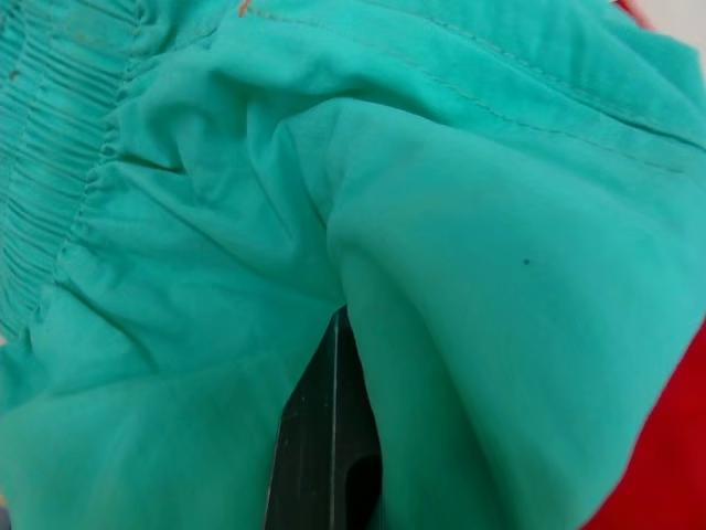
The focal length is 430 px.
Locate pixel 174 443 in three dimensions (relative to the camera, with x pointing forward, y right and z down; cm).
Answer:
(8.0, -3.3, 3.4)

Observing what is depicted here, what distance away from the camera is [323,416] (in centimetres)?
6.2

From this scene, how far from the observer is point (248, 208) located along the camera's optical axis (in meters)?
0.096

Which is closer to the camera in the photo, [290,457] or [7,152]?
[290,457]

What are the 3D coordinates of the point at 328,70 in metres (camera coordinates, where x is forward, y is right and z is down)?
(0.082, -0.005, -0.037)

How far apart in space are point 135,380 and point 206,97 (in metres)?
0.062

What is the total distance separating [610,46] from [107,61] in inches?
4.20

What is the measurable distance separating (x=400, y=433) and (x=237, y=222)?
58 mm

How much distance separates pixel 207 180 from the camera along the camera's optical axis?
0.316 ft

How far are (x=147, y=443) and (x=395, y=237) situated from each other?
62 mm

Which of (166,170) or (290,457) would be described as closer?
(290,457)

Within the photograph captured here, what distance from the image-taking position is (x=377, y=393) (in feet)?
0.211

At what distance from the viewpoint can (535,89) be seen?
82 mm

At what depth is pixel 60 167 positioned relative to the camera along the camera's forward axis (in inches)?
3.91

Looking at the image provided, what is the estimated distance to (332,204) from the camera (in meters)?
0.083

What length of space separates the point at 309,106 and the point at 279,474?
6.7cm

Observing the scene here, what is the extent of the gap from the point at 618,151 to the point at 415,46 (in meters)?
0.043

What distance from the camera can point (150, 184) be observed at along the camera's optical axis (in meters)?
0.098

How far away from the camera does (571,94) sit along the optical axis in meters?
0.083

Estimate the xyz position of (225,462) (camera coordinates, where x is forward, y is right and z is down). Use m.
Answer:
(0.076, -0.023, 0.035)
